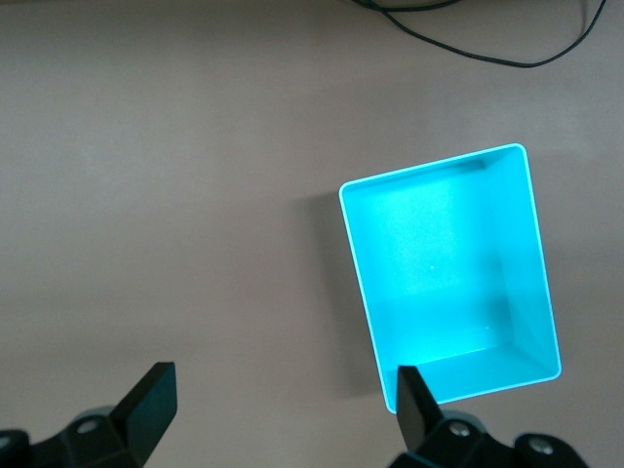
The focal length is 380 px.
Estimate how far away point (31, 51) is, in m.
0.55
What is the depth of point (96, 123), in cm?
56.2
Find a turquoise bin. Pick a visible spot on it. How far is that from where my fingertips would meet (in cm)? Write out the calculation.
Where the fingertips would meet: pixel (289, 372), depth ≈ 16.4 cm
Turquoise bin: pixel (443, 233), depth ≈ 57.9 cm
Forward = object depth - fingertip depth = 57.9 - 16.4 = 41.5 cm
Right of the fingertips ≈ 20.9 cm
Down from the fingertips ≈ -6.3 cm
Total distance = sqrt(forward^2 + right^2 + down^2) = sqrt(41.5^2 + 20.9^2 + (-6.3)^2) = 46.9 cm
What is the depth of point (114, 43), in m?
0.55
